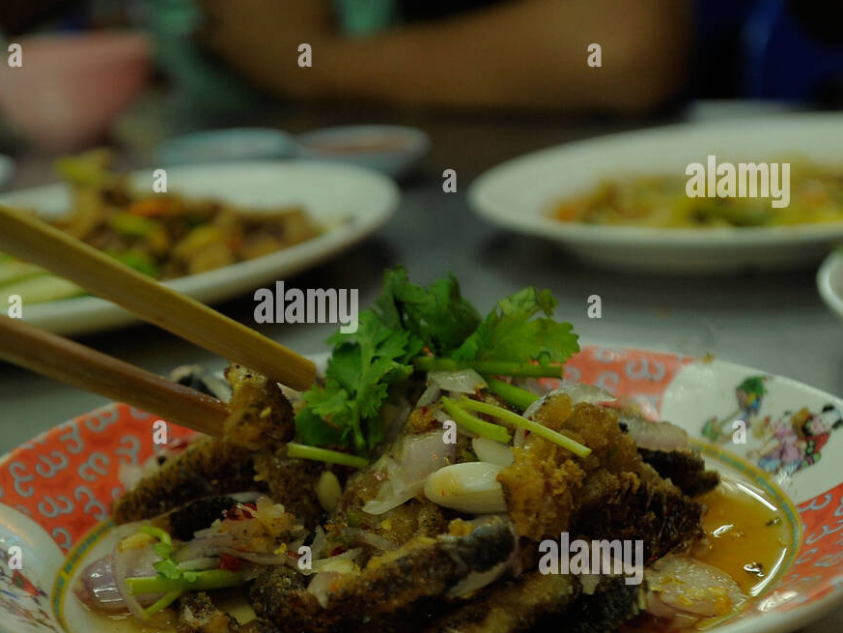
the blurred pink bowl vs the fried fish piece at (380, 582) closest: fried fish piece
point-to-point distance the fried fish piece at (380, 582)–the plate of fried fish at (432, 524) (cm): 2.6
